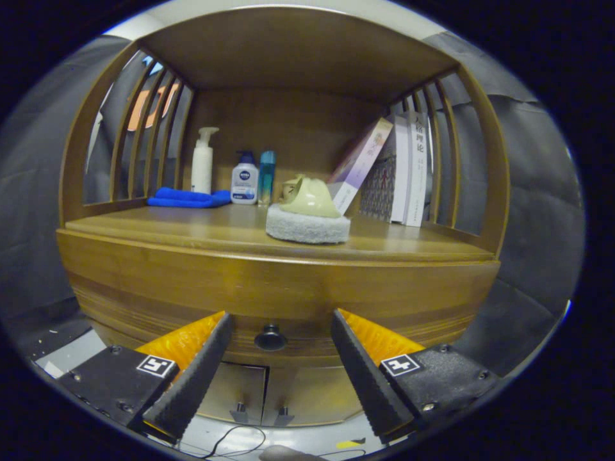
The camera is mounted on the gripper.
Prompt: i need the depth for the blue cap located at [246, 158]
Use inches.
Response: 16.9

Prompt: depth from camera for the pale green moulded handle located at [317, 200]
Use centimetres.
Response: 17.2

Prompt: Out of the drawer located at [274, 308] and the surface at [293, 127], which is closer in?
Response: drawer located at [274, 308]

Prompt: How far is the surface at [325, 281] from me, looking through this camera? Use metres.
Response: 0.148

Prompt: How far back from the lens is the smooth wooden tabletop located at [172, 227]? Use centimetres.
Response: 16.7

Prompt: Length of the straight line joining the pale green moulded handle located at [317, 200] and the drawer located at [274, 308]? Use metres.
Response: 0.106

